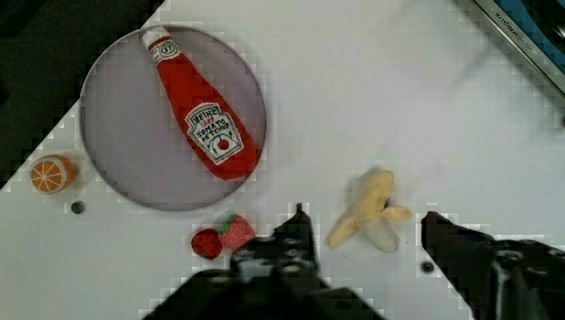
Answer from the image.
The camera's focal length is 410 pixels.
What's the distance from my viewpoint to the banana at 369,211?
55.3 cm.
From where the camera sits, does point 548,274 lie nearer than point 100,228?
Yes.
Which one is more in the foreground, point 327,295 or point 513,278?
Point 327,295.
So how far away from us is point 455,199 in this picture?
57.2 cm.
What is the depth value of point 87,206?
56.9 cm.
